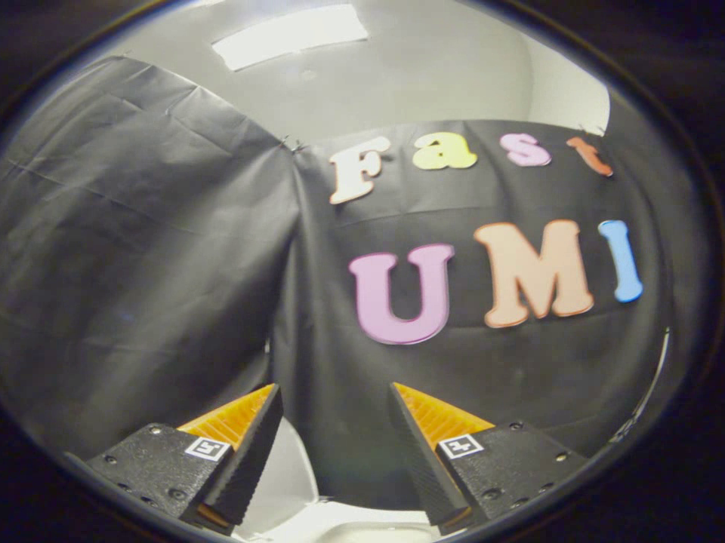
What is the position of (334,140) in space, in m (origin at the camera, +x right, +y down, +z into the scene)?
(-0.134, -0.832, 1.154)

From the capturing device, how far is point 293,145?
4.338 ft

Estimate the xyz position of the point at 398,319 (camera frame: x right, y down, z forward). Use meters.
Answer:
(0.097, 0.145, 0.632)

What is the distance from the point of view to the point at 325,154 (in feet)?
3.632

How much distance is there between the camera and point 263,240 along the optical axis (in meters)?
0.760

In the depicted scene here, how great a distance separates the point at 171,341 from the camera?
0.403 m

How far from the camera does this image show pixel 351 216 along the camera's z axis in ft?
2.811

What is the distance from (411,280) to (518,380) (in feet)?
1.425

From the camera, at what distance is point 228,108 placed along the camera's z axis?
0.801m

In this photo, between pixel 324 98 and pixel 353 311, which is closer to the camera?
pixel 353 311

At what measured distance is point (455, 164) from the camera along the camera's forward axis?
2.614ft

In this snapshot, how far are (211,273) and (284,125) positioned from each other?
132.2 cm

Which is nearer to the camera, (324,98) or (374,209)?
(374,209)

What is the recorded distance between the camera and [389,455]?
1.464 feet

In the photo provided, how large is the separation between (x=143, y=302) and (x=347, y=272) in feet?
1.961

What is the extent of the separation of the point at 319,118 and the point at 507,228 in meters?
1.365

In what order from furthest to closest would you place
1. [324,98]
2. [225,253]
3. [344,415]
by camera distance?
1. [324,98]
2. [225,253]
3. [344,415]
